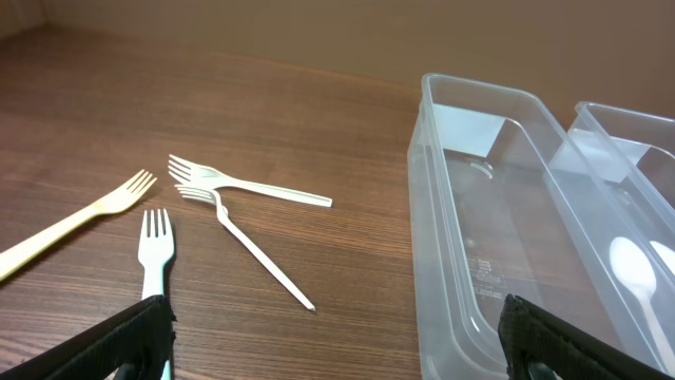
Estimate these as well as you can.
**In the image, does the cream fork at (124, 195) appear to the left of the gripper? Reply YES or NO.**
YES.

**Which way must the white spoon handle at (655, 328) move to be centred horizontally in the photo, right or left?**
Left.

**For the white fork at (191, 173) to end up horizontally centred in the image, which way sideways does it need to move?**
Right.

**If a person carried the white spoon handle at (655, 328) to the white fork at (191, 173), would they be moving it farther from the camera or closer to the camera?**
Farther.

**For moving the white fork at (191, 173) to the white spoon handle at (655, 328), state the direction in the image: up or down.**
Down.

